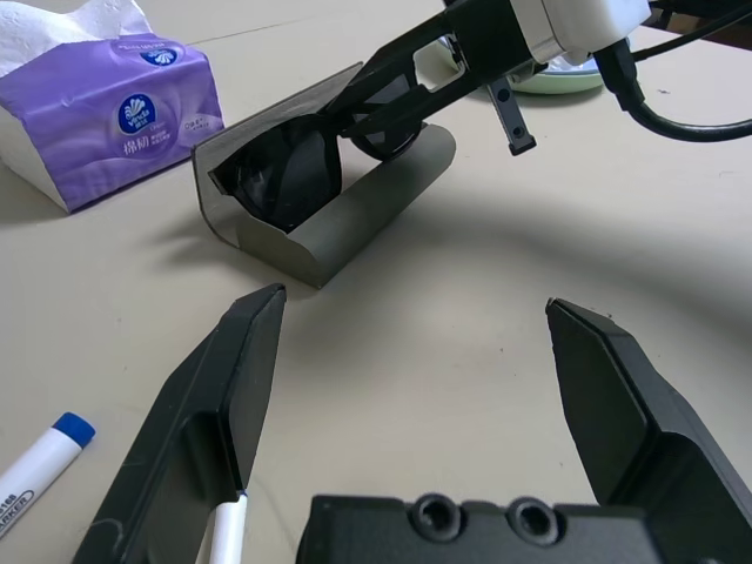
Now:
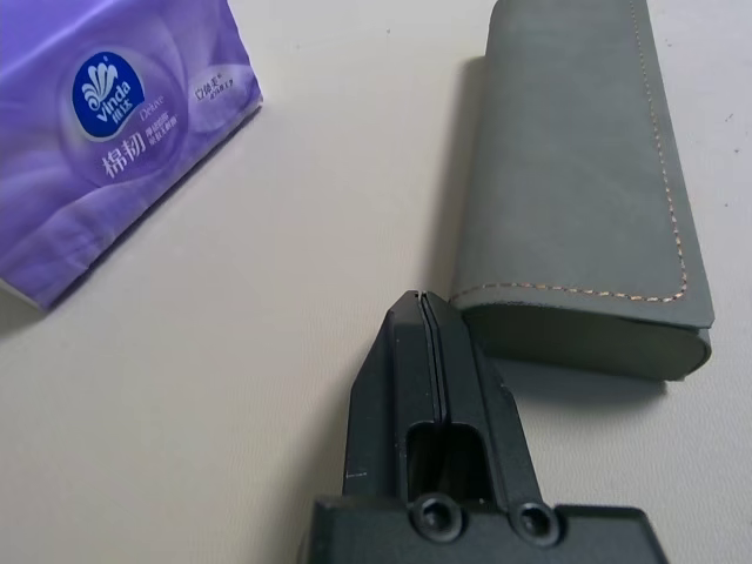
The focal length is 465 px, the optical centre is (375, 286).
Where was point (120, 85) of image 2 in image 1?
[144, 111]
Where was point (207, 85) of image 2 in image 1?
[192, 122]
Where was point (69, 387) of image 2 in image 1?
[70, 246]
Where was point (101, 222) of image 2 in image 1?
[113, 176]
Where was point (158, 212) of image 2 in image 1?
[146, 182]
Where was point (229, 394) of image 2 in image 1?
[150, 262]
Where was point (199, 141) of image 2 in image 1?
[180, 150]
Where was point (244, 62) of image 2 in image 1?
[218, 116]
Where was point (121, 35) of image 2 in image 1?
[152, 88]
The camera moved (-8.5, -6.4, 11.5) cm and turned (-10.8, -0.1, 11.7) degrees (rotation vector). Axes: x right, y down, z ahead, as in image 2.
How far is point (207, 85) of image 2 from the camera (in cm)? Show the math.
In image 1: (192, 122)
Lens distortion: small
Corrected for the turn = (192, 122) rotated by (10.8, 0.1, -11.7) degrees = (137, 62)
Parallax in x = 137 − 207 = -70 px
Pixels from centre = 137 − 375 = -238 px
Depth = (focal length × move right − pixels from centre × move ahead) ÷ parallax = (465 × (-8.5) − (-238) × 11.5) ÷ (-70) = (-3952.5 − (-2737)) ÷ (-70) = -1215.5 ÷ (-70) = 17.4 cm
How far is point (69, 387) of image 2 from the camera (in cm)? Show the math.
In image 1: (70, 246)
Lens distortion: small
Corrected for the turn = (70, 246) rotated by (10.8, 0.1, -11.7) degrees = (54, 221)
Parallax in y = 221 − 387 = -166 px
Pixels from centre = 221 − 286 = -65 px
Depth = (focal length × move down − pixels from centre × move ahead) ÷ parallax = (465 × (-6.4) − (-65) × 11.5) ÷ (-166) = (-2976 − (-747.5)) ÷ (-166) = -2228.5 ÷ (-166) = 13.4 cm
